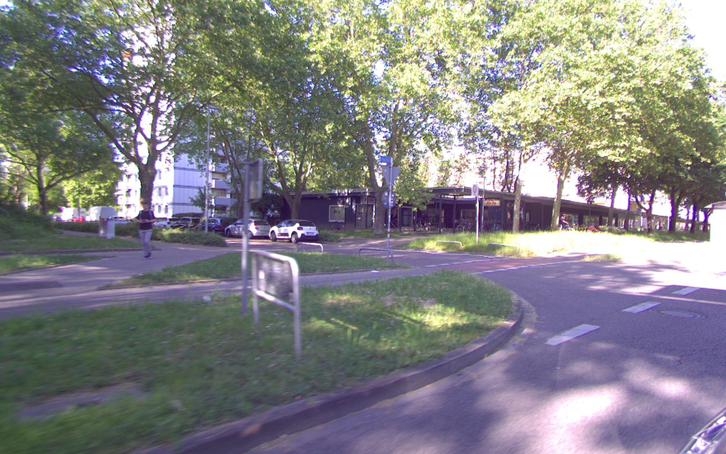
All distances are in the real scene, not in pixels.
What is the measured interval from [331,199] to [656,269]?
113 feet

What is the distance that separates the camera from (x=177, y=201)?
2722 inches

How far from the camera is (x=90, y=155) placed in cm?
4677

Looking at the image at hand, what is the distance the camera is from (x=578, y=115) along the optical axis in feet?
106

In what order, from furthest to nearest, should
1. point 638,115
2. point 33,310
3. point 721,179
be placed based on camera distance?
point 721,179 > point 638,115 > point 33,310

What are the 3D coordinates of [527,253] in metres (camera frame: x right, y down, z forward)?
(7.37, 1.13, 19.72)

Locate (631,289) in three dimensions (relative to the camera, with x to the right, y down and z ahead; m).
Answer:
(5.83, 1.31, 9.56)

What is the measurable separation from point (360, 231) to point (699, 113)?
88.1ft

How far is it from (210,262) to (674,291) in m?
11.1

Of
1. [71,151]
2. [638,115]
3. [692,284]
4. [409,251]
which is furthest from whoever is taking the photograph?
[71,151]

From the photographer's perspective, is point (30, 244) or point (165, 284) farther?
point (30, 244)

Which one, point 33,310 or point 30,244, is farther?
point 30,244

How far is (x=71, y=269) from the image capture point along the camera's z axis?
1075 cm

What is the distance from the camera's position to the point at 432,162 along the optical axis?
66.1 metres

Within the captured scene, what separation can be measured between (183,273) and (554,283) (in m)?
8.60

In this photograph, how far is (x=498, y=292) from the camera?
785 centimetres

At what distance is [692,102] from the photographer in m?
29.4

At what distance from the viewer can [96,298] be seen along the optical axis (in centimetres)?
749

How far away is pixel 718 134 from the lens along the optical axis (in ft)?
95.8

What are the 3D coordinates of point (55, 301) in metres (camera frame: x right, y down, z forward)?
(-5.06, 1.17, 7.10)

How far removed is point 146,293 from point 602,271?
12.0 m

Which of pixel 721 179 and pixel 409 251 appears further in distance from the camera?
pixel 721 179

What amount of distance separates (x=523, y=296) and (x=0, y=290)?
9.81 m
